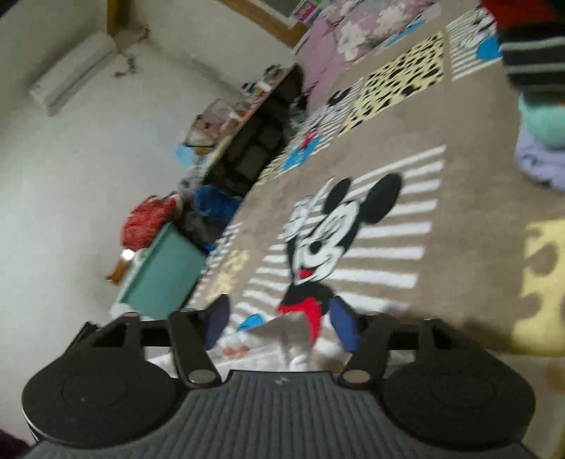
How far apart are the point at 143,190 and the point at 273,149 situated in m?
1.075

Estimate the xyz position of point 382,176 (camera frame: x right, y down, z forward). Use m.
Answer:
(0.125, -0.075, 0.294)

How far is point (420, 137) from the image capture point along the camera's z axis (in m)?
0.271

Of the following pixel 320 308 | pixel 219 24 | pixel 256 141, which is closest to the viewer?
pixel 320 308

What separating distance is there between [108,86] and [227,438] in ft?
7.742

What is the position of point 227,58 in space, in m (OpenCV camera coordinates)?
(-0.410, -1.437, 1.709)

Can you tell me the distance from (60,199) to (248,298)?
5.973 ft

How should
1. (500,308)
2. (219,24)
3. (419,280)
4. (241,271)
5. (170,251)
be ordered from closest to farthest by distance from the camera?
(500,308), (419,280), (241,271), (170,251), (219,24)

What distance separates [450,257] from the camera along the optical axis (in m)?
0.160

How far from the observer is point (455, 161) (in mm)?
201

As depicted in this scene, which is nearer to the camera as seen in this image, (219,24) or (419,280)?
(419,280)

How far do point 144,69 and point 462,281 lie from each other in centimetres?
242.6

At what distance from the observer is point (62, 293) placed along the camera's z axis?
1.342 metres

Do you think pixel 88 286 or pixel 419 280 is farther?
pixel 88 286

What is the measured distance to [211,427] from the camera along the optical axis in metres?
0.040

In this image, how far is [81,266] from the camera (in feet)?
4.659

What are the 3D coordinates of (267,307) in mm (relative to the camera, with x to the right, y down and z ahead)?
(-15, 89, 331)

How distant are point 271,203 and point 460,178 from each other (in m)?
0.454

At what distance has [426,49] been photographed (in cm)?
41.3

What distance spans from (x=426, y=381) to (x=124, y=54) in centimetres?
259.8

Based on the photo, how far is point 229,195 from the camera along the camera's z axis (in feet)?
4.710

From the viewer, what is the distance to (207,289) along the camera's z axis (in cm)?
61.2

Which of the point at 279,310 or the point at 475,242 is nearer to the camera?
the point at 475,242
